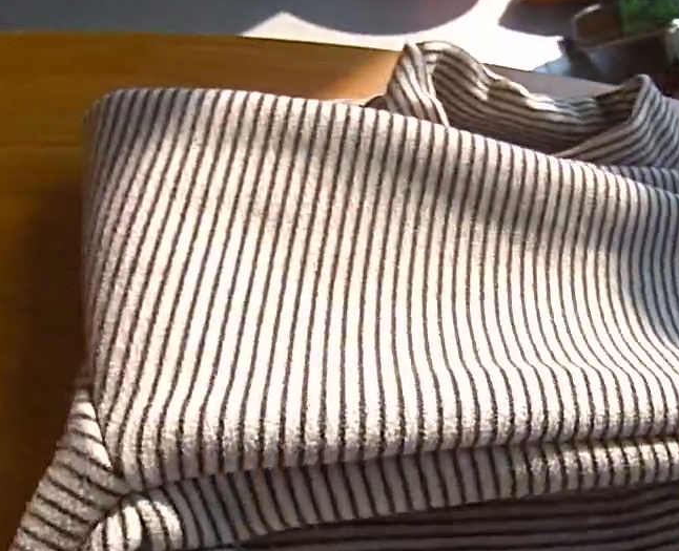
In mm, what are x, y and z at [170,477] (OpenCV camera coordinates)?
(-35, 40, 155)

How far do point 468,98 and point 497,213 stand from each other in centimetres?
6.4

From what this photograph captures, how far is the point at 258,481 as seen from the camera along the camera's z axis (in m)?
0.158

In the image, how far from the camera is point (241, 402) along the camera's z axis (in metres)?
0.160

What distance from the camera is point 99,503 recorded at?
15.5 centimetres

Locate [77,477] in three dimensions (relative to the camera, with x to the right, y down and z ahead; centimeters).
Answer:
(-5.6, 4.1, 15.7)

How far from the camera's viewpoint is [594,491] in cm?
17.5

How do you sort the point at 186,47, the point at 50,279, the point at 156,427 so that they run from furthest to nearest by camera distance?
the point at 186,47, the point at 50,279, the point at 156,427

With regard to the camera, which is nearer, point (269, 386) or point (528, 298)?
point (269, 386)

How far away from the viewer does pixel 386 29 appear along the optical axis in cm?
119.3

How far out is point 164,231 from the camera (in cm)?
18.8

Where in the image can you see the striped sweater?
(439, 326)

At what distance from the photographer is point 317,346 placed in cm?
17.2

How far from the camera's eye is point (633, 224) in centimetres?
20.5

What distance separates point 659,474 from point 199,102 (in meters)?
0.149

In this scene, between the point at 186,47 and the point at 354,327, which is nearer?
the point at 354,327

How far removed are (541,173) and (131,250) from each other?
0.108 meters

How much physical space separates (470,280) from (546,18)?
1234 mm
